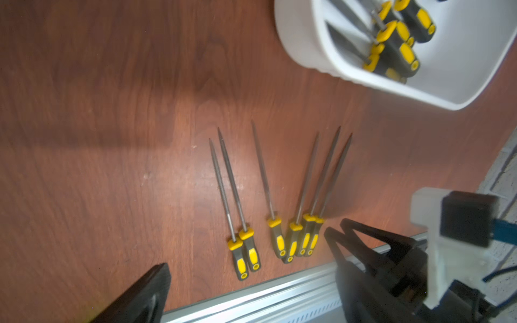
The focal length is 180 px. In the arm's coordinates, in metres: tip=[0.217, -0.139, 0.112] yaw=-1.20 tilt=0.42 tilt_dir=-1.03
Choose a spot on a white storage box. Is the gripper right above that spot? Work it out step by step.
White storage box: at (462, 56)
Going straight down, the gripper lands at: (213, 180)
Gap right in the image ~ 0.280 m
Gap up in the image ~ 0.109 m
Image right, in the arm's axes = (cos(yaw), sin(yaw)) = (cos(-1.20), sin(-1.20)) = (0.362, -0.932)
Image up, in the arm's axes = (-sin(yaw), cos(yaw)) = (0.932, 0.362)
Move = gap right * image right + gap up * image up = 0.280 * (0.362, -0.932) + 0.109 * (0.932, 0.362) = (0.203, -0.222) m
Target = tip + move = (0.217, -0.139) + (0.203, -0.222) = (0.420, -0.361) m
Distance to move = sqrt(0.203**2 + (-0.222)**2) = 0.301 m
Lined up (within 0.02 m)? 0.301 >= 0.02, so no
